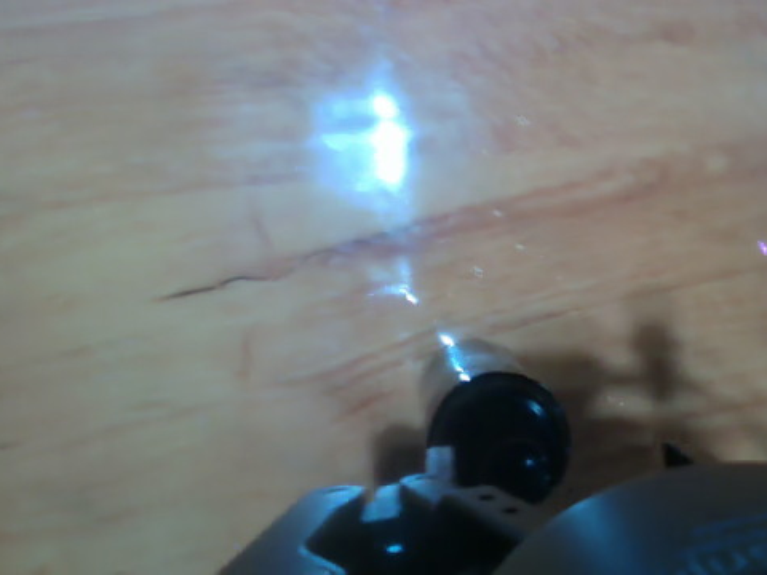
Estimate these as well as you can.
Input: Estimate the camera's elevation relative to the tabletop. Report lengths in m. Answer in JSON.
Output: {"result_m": 0.424}
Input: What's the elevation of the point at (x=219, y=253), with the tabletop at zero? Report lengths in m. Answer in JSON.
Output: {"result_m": 0.000}
